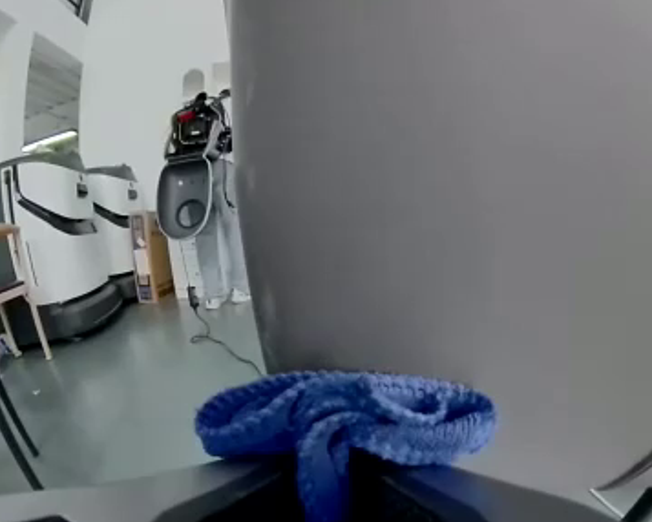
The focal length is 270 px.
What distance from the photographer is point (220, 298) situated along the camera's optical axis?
169.0 centimetres

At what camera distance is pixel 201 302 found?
1659mm

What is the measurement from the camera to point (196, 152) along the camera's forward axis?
4.523ft

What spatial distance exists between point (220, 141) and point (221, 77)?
3.766 ft

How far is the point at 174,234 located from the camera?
138.8 cm

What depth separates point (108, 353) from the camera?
107.5cm

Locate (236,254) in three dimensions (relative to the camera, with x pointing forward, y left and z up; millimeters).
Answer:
(1699, 558, 49)

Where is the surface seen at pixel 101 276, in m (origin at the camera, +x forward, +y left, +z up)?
(1.487, 1.420, -0.046)

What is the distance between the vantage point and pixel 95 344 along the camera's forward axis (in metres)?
1.145

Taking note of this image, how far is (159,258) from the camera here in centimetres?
184.0

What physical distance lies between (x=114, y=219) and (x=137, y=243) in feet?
0.844

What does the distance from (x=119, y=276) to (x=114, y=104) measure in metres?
1.533

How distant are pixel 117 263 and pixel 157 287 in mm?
339

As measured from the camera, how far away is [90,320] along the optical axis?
3.992ft

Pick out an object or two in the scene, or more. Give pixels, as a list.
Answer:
- blue cloth (344, 424)
